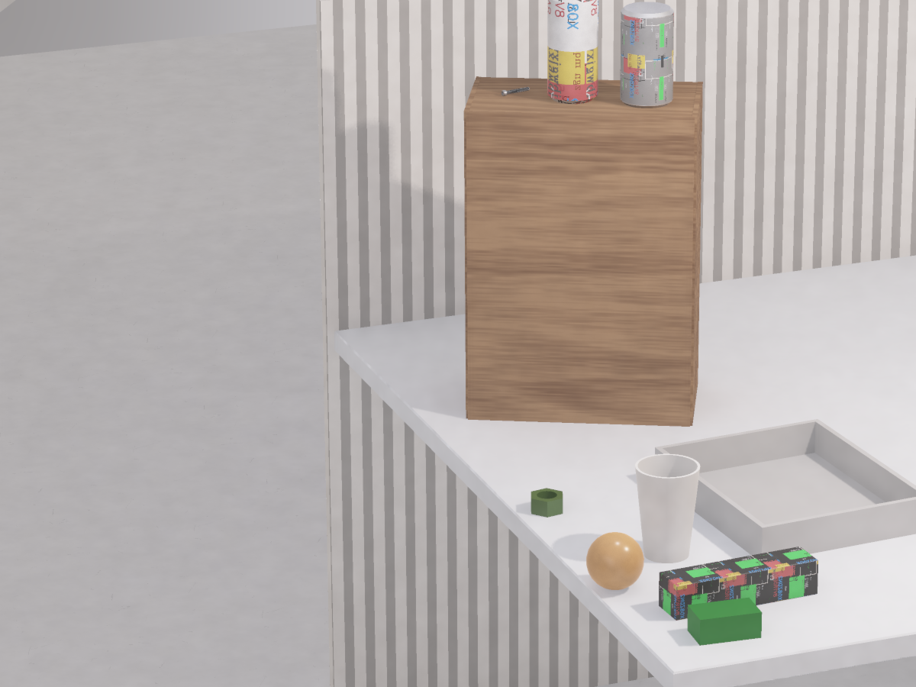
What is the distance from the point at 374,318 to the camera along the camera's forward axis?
16.983 feet

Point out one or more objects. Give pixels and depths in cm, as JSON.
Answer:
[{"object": "nut", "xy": [546, 502], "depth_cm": 453.2}, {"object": "can", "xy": [646, 54], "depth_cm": 468.4}]

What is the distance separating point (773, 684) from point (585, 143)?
1132 millimetres

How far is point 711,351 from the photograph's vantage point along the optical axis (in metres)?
5.076

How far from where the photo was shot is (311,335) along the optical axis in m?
6.907

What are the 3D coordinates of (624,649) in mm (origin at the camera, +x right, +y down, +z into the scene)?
(242, 445, 5490)

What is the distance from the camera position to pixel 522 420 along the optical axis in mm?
4837

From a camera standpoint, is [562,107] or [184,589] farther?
[184,589]

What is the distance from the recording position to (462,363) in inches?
198.35

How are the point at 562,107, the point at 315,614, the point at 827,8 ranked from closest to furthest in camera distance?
the point at 562,107 → the point at 827,8 → the point at 315,614

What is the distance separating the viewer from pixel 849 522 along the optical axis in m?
4.438

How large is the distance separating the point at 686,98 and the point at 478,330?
0.395 meters

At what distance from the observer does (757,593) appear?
14.062 feet

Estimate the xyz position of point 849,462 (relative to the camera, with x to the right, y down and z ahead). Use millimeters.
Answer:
(482, 146, 4638)

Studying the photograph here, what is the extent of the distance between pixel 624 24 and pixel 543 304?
0.372m

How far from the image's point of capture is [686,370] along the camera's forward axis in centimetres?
479.0

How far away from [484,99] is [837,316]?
71.9cm
